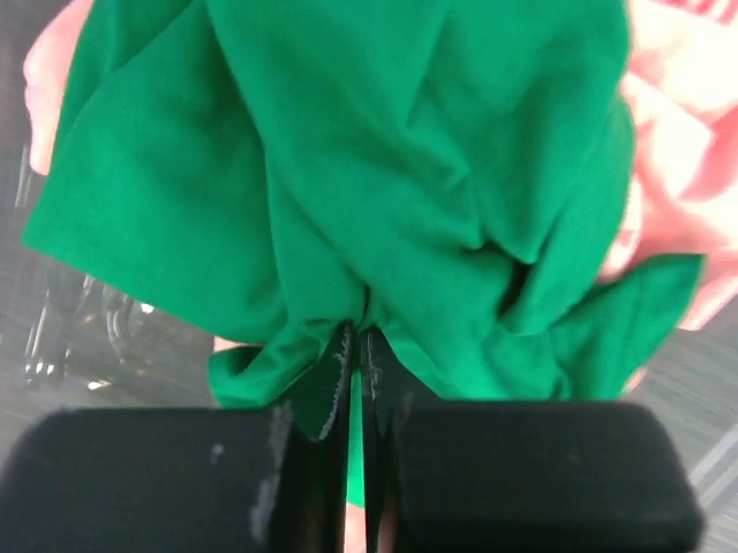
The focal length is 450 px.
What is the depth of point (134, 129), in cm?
14.8
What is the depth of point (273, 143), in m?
0.14
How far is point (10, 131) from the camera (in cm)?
19.3
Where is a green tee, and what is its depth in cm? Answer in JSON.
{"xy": [381, 173], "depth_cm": 14.8}
